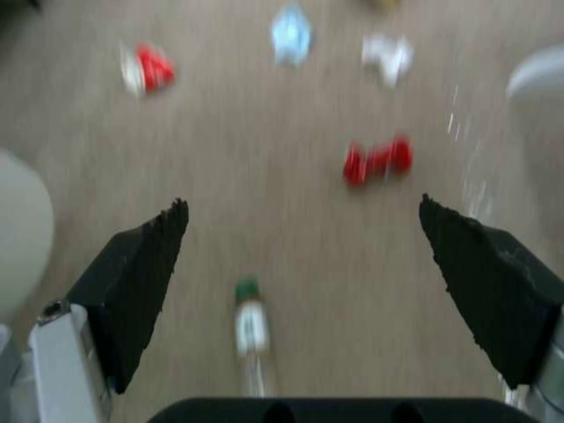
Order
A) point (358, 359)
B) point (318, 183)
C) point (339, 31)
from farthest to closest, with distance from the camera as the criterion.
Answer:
point (339, 31), point (318, 183), point (358, 359)

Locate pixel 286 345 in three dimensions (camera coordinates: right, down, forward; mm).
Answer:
(5, 159, 448)

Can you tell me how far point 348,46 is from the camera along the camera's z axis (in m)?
0.69

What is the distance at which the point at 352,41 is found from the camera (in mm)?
689

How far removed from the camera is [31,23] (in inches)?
38.62

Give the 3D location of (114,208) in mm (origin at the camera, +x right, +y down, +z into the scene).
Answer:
(-362, -3, 611)

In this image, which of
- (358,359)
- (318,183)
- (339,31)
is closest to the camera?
(358,359)

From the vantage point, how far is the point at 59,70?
84.7 cm

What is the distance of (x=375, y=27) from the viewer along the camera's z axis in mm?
692

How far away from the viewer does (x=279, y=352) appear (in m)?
0.45

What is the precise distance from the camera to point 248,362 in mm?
411

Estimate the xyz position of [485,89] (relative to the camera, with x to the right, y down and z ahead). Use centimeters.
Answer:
(40.3, -18.1, 57.2)

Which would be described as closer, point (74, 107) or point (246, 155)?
point (246, 155)

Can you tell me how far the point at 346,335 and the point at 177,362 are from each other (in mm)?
274

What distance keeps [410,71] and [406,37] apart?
8.3 cm

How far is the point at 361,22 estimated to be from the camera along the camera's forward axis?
2.330ft

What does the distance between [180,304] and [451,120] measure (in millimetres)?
572

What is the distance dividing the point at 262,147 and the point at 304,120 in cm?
10.1

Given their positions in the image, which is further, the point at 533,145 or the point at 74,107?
the point at 74,107

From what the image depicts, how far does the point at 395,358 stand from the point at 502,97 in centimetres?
44.5

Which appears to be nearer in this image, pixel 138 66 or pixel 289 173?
pixel 289 173

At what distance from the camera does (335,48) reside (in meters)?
0.69

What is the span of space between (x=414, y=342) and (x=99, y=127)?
0.78 meters
